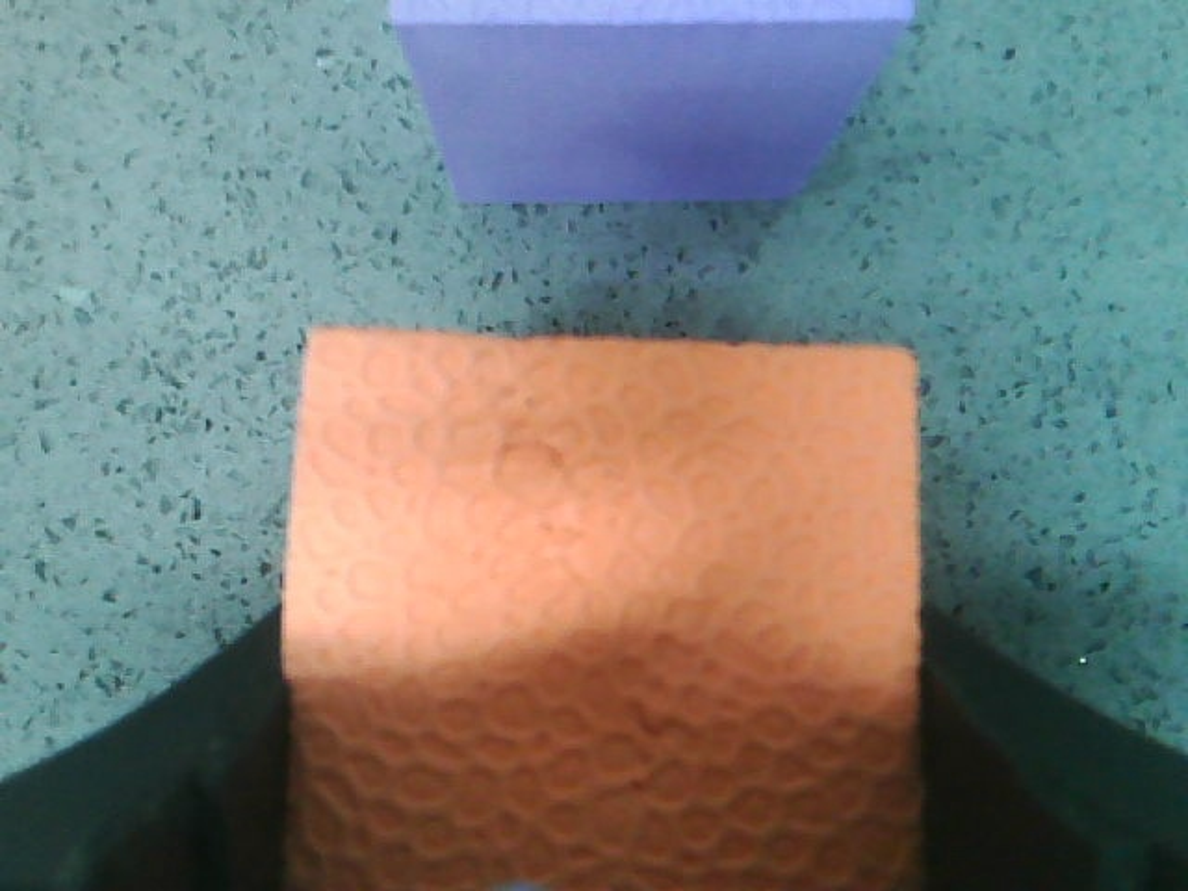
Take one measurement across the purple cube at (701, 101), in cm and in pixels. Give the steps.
True span ≈ 5.8 cm
Edge pixels: (426, 101), (856, 101)
Apparent span = 856 - 426 = 430 px
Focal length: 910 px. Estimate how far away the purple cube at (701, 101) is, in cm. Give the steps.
Distance = focal length × true span / apparent span = 910 × 5.8 / 430 = 12.3 cm
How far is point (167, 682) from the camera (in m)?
0.153
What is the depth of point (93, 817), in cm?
6.2
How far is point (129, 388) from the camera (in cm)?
16.0
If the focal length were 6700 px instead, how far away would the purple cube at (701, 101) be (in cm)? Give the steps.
Distance = focal length × true span / apparent span = 6700 × 5.8 / 430 = 90.4 cm
